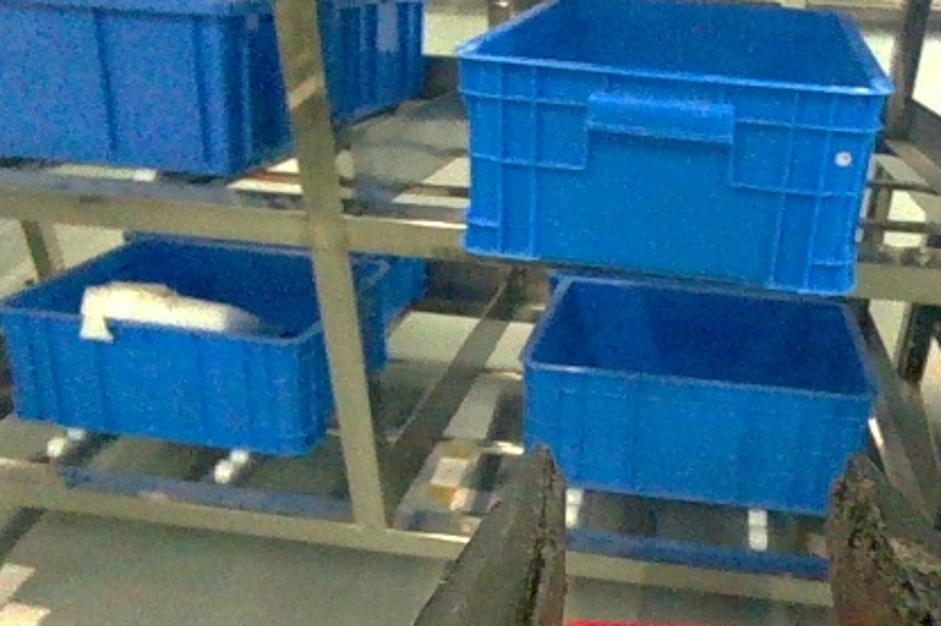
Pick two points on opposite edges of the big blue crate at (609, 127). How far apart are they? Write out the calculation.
Physical size ≈ 29.6 cm
Edge pixels: (469, 111), (868, 159)
Size in pixels = sqrt((868 - 469)^2 + (159 - 111)^2) = 402 px
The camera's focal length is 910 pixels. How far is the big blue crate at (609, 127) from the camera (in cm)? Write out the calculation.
Depth = focal length * physical size / size in pixels = 910 * 29.6 / 402 = 67.0 cm
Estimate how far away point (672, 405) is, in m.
1.062
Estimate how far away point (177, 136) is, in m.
0.892
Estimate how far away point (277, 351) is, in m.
1.098
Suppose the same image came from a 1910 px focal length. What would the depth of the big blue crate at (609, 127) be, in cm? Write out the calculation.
Depth = focal length * physical size / size in pixels = 1910 * 29.6 / 402 = 140.6 cm
